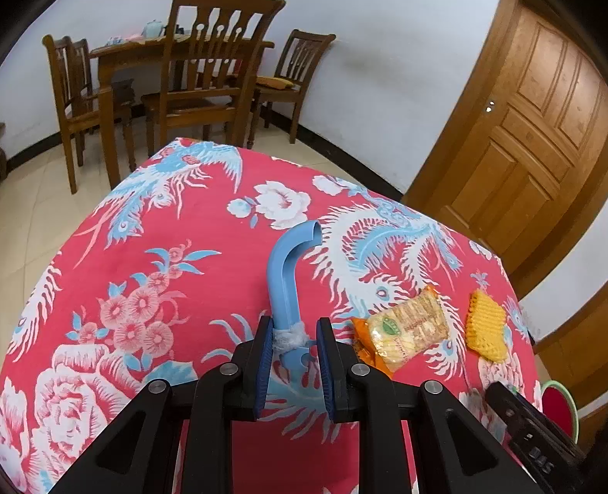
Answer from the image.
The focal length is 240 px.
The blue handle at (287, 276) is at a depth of 11.5 centimeters.
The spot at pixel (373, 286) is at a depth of 19.4 centimeters.
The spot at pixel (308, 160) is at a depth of 158.0 centimeters.
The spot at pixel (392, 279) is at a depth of 20.8 centimeters.
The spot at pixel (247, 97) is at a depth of 102.8 centimeters.
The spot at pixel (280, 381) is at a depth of 12.2 centimeters.
